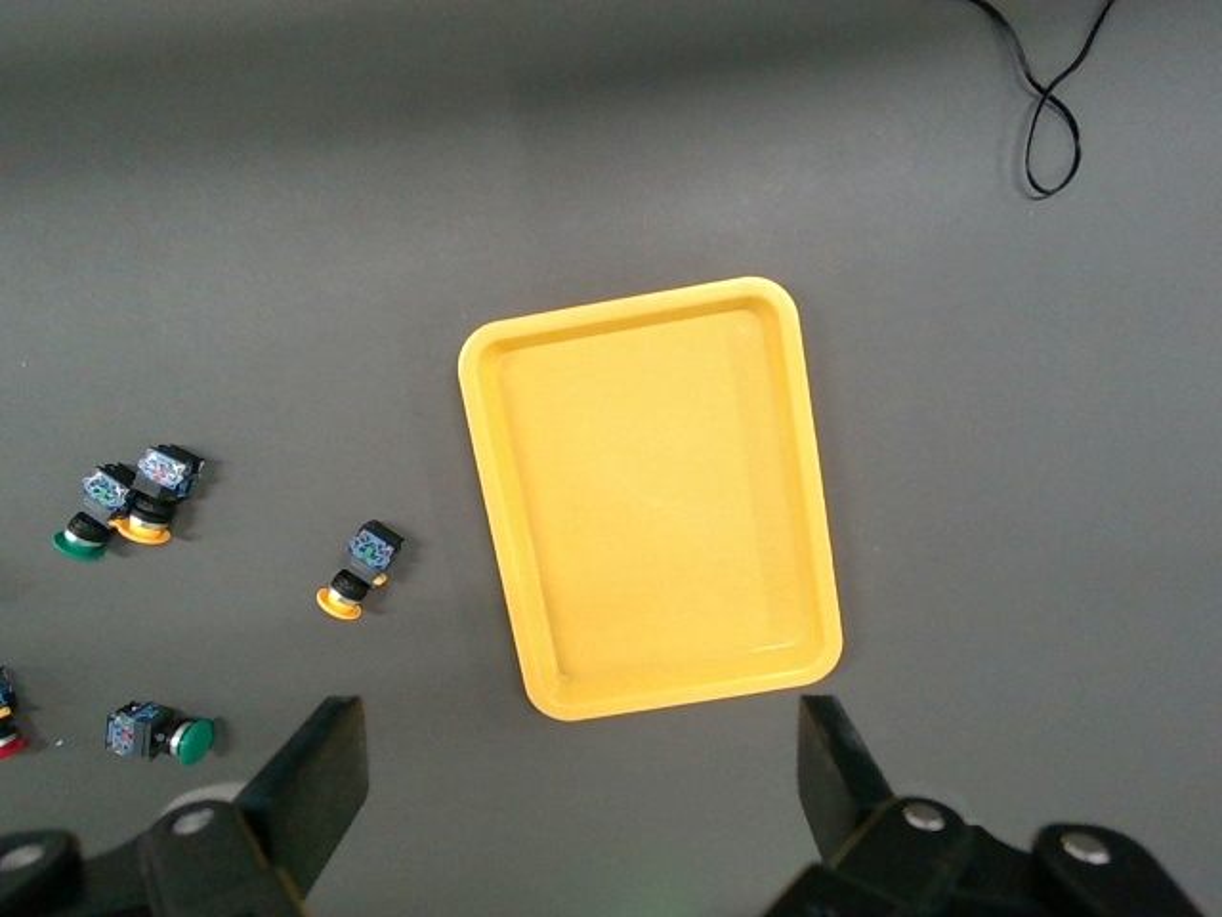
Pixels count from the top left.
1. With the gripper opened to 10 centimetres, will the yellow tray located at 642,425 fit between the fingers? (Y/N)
N.
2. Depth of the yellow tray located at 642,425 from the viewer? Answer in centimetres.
60.5 centimetres.
